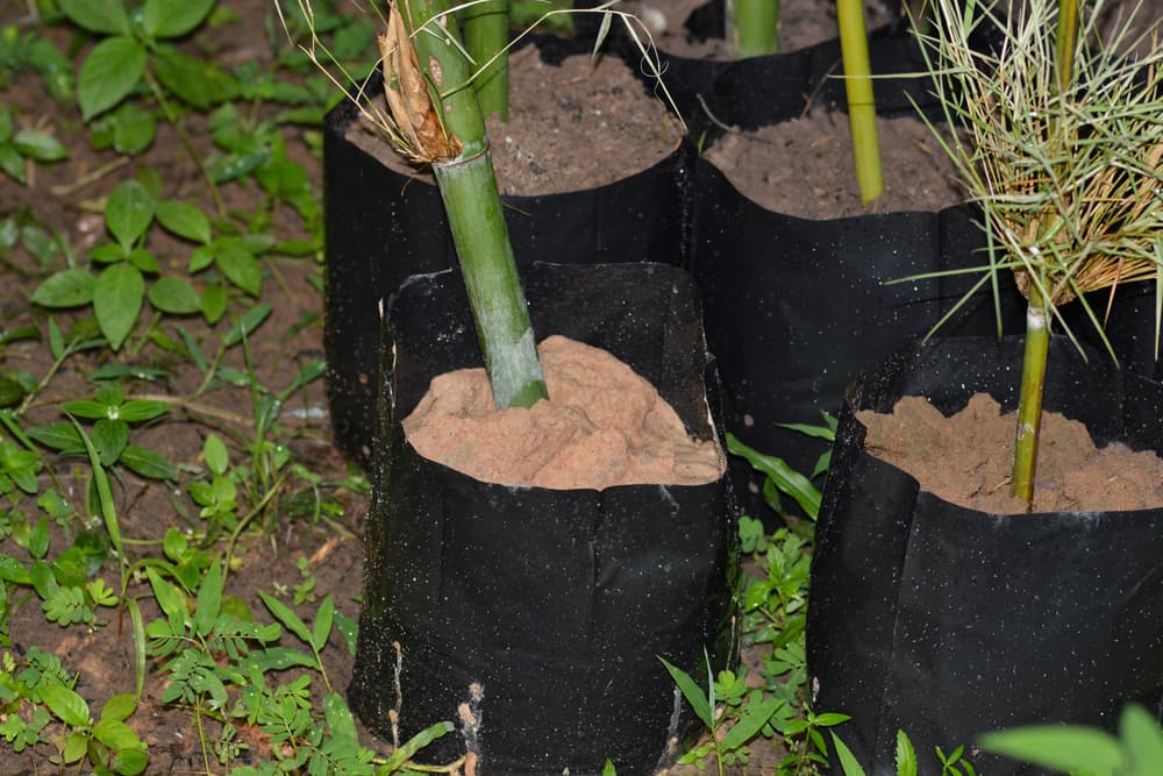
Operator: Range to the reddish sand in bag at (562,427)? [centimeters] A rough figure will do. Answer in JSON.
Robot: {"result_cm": 103}
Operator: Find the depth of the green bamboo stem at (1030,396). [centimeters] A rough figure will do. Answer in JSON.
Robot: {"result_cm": 98}
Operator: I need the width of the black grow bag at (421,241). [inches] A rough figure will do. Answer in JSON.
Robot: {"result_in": 8}
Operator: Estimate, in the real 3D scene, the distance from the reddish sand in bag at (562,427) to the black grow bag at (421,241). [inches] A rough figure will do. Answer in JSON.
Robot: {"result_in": 7}
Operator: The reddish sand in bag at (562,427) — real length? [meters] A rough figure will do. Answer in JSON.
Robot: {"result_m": 0.16}
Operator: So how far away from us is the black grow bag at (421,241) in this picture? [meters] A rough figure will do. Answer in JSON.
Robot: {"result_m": 1.15}
